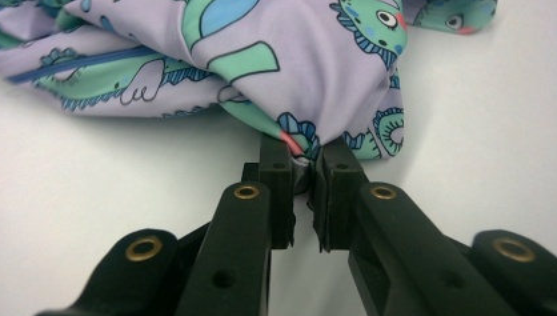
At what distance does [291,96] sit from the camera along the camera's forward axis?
3.93 inches

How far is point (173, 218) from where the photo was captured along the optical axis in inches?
4.79

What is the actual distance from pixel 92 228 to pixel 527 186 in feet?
0.580

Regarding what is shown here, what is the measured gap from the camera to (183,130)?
143 millimetres

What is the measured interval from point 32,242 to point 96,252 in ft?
0.104

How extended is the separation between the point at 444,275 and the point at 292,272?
0.064 m

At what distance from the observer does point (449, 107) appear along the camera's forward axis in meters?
0.130

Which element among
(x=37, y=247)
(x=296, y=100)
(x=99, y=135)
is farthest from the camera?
(x=99, y=135)

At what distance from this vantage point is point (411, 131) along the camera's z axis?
0.393 ft

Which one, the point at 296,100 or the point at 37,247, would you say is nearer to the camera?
the point at 296,100

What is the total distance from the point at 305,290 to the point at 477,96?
0.371 feet

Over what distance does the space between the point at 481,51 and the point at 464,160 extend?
65 millimetres

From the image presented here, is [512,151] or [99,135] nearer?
[512,151]

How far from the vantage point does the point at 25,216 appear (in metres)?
0.130

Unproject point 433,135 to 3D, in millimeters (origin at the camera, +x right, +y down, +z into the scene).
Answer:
(67, -10, 124)

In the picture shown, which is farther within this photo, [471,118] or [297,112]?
[471,118]

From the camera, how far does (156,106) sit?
12.1 cm

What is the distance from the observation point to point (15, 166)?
144 mm

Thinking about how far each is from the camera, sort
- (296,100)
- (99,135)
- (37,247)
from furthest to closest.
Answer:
1. (99,135)
2. (37,247)
3. (296,100)

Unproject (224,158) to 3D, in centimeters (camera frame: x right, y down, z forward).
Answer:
(-2.5, 0.0, 13.3)

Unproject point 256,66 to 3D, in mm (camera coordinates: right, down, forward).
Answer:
(-8, -32, 100)

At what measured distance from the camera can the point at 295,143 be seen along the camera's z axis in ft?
0.335
